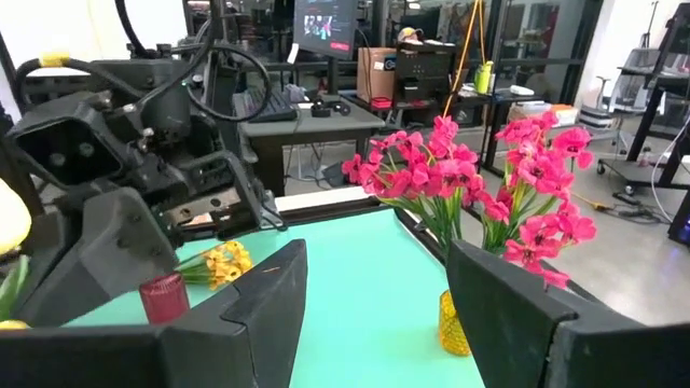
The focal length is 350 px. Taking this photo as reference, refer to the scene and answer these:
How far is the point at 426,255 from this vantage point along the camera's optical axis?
731mm

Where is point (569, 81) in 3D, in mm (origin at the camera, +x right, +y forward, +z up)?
(3144, 4997, 1627)

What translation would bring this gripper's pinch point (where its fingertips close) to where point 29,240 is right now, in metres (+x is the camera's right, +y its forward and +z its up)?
(-0.183, 0.076, -0.006)

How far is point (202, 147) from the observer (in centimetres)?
31.4

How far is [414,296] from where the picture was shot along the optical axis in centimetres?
62.1

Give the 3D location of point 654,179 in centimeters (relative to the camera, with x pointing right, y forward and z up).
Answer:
(262.0, 299.1, 12.8)

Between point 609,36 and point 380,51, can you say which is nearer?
point 380,51

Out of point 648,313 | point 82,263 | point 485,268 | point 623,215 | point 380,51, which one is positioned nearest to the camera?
point 485,268

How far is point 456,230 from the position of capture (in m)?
0.426

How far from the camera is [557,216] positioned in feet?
0.986

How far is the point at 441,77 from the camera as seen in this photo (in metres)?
2.500

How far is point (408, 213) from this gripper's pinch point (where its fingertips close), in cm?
76.2

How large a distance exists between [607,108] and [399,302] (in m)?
4.392

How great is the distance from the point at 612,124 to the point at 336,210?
14.319 feet

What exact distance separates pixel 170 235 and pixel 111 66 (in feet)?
0.417

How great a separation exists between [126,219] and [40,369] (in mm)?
180

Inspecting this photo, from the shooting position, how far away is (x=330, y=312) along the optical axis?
58.4cm

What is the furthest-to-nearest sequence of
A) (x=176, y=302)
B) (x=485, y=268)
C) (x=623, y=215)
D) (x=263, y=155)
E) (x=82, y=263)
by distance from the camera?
(x=623, y=215), (x=263, y=155), (x=176, y=302), (x=82, y=263), (x=485, y=268)

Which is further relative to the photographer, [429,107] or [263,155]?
[429,107]

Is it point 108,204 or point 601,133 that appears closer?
point 108,204

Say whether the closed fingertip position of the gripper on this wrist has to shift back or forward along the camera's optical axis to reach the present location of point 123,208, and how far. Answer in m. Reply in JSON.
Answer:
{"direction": "forward", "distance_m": 0.080}

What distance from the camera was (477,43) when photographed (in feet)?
11.606

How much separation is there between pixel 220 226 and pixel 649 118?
13.675 feet

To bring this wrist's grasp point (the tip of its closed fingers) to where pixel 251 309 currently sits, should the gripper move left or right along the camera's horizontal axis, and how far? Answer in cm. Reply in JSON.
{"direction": "left", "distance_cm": 2.8}

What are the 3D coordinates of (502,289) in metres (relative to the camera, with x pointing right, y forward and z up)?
(0.033, 0.075, -0.020)

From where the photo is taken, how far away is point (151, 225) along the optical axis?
201 mm

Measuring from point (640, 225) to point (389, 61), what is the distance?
2.231 metres
